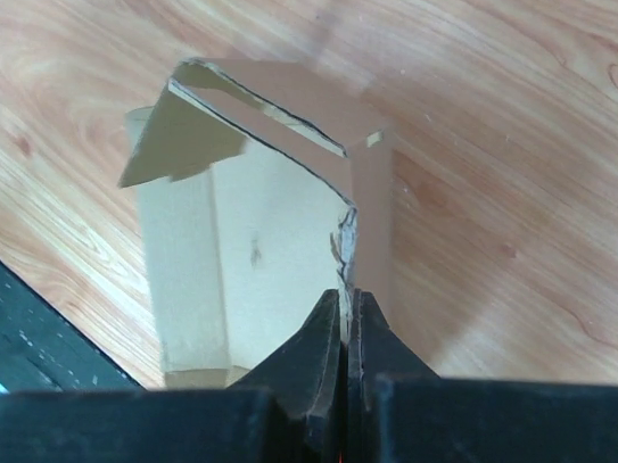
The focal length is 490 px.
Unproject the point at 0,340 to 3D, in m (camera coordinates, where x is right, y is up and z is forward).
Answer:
(-0.287, -0.102, 0.473)

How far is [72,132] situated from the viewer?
37.6cm

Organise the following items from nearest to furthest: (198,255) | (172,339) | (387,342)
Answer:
(387,342) < (198,255) < (172,339)

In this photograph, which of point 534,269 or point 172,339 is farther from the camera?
point 172,339

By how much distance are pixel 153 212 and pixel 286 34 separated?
135 millimetres

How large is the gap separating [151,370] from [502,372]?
268 millimetres

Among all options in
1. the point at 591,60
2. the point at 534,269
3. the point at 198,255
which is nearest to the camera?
the point at 591,60

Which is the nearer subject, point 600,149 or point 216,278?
point 600,149

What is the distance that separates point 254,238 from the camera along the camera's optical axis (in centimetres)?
31.1

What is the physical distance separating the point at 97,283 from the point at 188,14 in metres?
0.220

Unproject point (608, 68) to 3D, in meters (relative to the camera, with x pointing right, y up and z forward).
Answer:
(0.136, 0.074, 0.212)

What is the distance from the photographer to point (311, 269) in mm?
297

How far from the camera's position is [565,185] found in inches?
9.08

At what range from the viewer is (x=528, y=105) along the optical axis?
23.1 centimetres

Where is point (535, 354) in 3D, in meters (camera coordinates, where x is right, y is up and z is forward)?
(0.123, -0.067, 0.254)

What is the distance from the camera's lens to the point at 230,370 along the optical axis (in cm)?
35.2

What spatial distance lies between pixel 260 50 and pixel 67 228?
8.78 inches

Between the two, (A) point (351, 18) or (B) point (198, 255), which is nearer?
(A) point (351, 18)

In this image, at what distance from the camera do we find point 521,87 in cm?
23.1

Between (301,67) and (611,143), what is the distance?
166mm

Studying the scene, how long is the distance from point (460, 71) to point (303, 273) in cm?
14.5

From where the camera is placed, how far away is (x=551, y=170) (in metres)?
0.232

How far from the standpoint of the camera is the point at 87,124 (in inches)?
14.48
